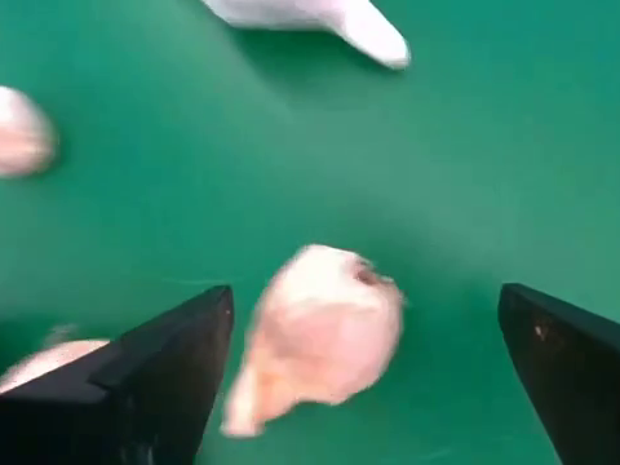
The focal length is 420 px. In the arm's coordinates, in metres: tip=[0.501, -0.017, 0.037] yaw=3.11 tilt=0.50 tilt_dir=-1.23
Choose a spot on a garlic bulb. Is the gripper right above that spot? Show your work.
Garlic bulb: at (314, 330)
Spot straight below the gripper: (364, 301)
Error right in the image ≈ -0.012 m
Error up in the image ≈ -0.007 m
Image right, in the arm's axes = (cos(yaw), sin(yaw)) = (cos(3.11), sin(3.11)) = (-1.000, 0.032)
Image up, in the arm's axes = (-sin(yaw), cos(yaw)) = (-0.032, -1.000)
Move = error right × image right + error up × image up = -0.012 × (-1.000, 0.032) + (-0.007) × (-0.032, -1.000) = (0.012, 0.007) m
Goal = tip + move = (0.501, -0.017) + (0.012, 0.007) = (0.513, -0.010) m
Distance to move = √(0.012² + 0.007²) = 0.014 m
Lined up (within 0.02 m)? 0.014 < 0.02, so yes
